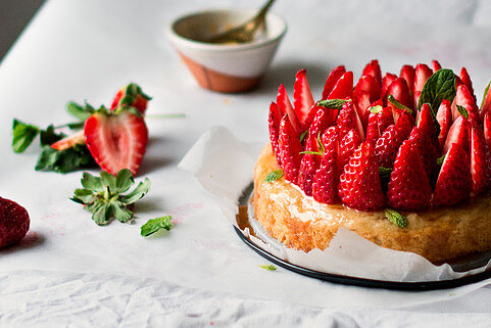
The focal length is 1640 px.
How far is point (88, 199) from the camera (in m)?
0.982
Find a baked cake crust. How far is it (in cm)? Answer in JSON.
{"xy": [377, 226], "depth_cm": 90.5}
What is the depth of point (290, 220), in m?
0.929
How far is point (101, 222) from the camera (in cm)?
95.9
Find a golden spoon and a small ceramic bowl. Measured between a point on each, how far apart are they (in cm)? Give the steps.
Golden spoon: pixel (260, 15), depth ~ 120.4 cm
Small ceramic bowl: pixel (225, 56), depth ~ 113.4 cm
Offset across the image ~ 3.9 cm
Depth offset = 120.4 - 113.4 = 7.0 cm
Total distance = sqrt(offset across the image**2 + depth offset**2) = sqrt(3.9**2 + 7.0**2) = 8.0 cm
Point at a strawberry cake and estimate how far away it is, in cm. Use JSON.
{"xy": [394, 165], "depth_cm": 91.4}
